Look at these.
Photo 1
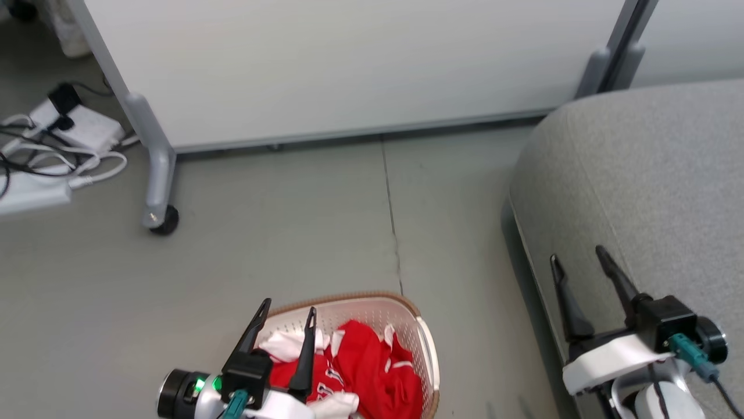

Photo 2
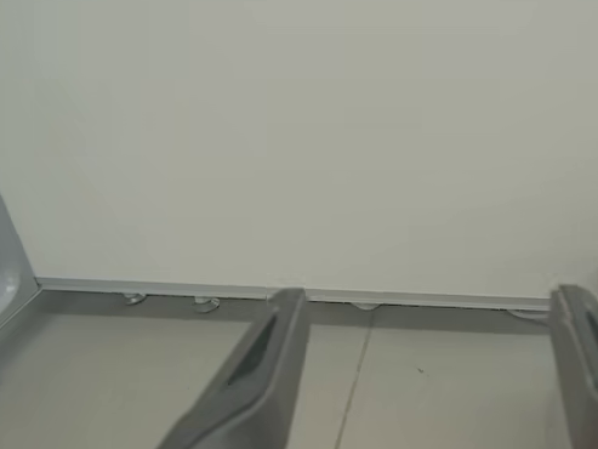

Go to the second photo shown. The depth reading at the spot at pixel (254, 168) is 74 centimeters.
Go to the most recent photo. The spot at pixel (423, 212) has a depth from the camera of 72 centimeters.
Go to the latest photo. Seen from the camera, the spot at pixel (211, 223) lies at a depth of 80 centimeters.
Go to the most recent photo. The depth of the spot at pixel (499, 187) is 68 centimeters.
